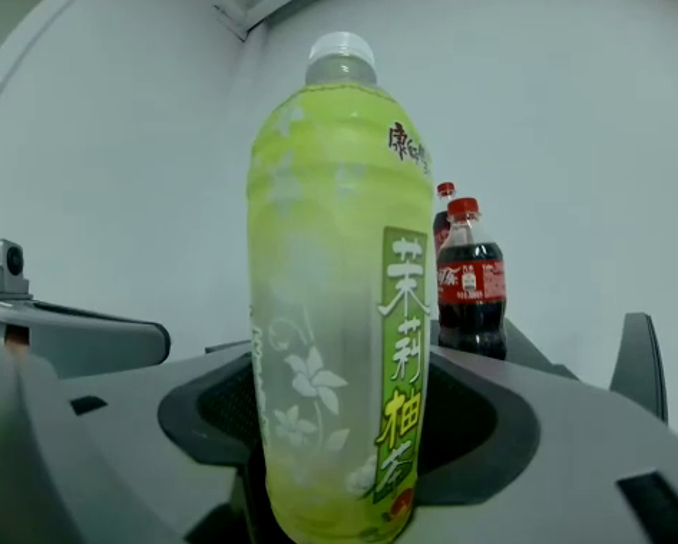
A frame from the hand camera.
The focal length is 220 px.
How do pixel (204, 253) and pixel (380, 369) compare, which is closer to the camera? Pixel (380, 369)
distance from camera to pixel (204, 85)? About 26.9 inches
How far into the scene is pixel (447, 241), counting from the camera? About 7.4 inches
